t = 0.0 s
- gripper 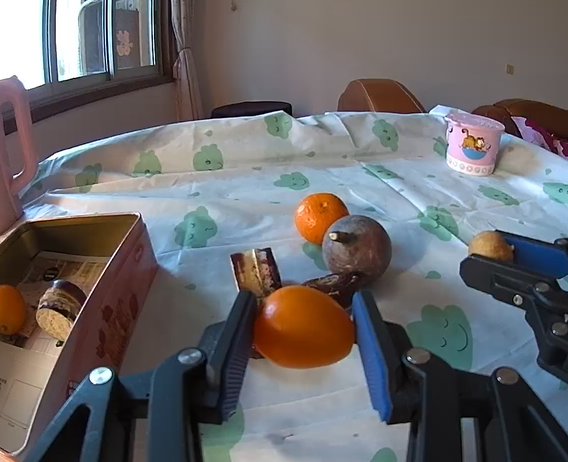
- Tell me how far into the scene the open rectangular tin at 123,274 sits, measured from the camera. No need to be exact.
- Its depth is about 18 centimeters.
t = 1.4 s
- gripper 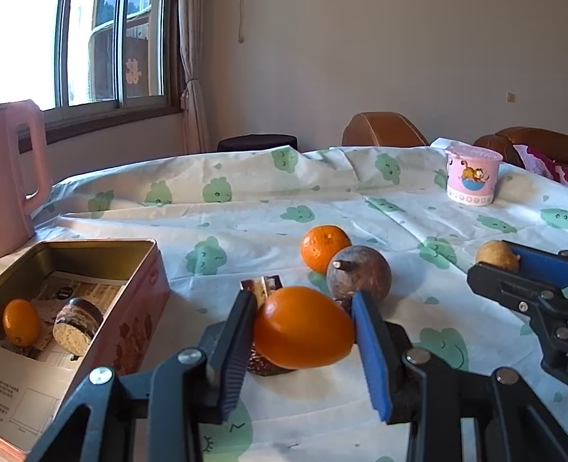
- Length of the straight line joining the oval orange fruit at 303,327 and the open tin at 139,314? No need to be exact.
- The distance is about 14 centimeters.
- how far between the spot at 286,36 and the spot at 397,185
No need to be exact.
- About 231 centimeters, straight-line.
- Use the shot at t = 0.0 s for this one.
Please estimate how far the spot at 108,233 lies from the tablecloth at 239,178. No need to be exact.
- Straight line: 20 centimeters.
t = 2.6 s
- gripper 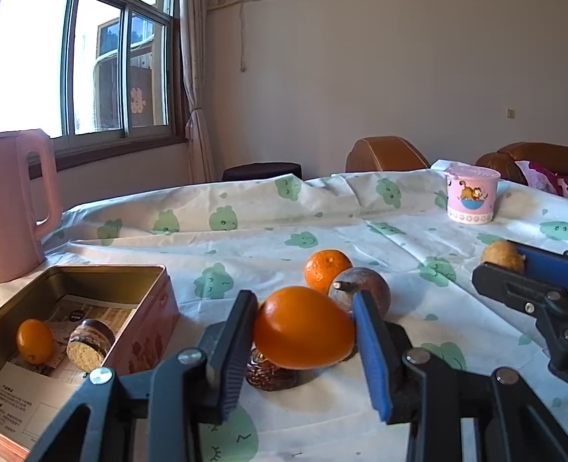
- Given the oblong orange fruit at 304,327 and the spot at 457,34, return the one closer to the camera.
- The oblong orange fruit at 304,327.
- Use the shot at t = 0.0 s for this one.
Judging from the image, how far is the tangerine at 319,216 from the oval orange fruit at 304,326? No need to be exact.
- Looks like 15 centimeters.
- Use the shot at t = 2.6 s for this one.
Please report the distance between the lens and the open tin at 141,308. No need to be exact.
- Roughly 19 centimeters.
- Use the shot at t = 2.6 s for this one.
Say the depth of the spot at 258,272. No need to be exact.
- The depth is 33 centimeters.
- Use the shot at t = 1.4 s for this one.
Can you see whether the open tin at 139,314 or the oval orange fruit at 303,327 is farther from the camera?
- The open tin lies farther out.
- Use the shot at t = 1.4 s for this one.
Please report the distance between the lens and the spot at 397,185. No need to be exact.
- Estimated at 49 centimeters.
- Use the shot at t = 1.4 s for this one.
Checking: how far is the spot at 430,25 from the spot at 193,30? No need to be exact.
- It comes to 198 centimeters.
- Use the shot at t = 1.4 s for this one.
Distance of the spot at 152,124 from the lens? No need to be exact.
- Roughly 187 centimeters from the viewpoint.
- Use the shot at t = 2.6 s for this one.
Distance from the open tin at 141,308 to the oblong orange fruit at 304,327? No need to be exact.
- Straight line: 14 centimeters.
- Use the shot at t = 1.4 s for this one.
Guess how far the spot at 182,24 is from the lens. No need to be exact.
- Its depth is about 186 centimeters.
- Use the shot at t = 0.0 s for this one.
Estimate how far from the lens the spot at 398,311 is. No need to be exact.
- About 19 centimeters from the camera.
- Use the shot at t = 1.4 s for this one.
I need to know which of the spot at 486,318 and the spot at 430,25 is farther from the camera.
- It would be the spot at 430,25.
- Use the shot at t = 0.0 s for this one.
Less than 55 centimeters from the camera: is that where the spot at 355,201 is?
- Yep.
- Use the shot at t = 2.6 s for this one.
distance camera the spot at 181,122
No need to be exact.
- 227 centimeters from the camera.
